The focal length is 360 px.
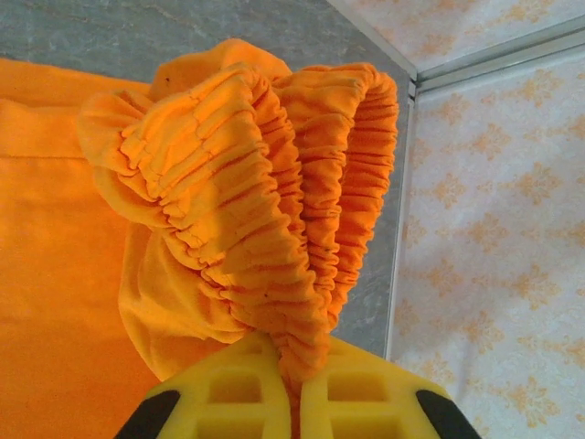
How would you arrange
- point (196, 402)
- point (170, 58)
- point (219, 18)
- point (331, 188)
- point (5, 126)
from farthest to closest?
point (219, 18), point (170, 58), point (5, 126), point (331, 188), point (196, 402)

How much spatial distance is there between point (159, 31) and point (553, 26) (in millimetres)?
511

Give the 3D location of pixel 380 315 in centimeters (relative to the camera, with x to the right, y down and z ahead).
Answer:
(11.8, 13.8, 49.9)

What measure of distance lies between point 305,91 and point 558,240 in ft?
1.649

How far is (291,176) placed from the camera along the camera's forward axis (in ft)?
0.253

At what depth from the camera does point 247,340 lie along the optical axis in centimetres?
8.3

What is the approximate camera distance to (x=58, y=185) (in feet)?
0.680

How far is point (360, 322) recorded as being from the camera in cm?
46.8

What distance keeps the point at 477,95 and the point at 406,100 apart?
0.400ft

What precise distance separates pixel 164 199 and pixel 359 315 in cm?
42.7

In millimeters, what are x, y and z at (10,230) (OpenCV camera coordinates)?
(-159, 8, 197)

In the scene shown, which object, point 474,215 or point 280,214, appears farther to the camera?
point 474,215

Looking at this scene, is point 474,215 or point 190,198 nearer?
point 190,198

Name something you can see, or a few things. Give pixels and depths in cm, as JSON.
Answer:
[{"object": "ruched waistband", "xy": [275, 201], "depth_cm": 7.0}]

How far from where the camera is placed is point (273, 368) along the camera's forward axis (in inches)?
2.83

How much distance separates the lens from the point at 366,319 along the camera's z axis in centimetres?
47.6

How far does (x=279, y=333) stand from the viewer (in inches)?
2.86

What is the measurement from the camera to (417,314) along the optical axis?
1.884ft
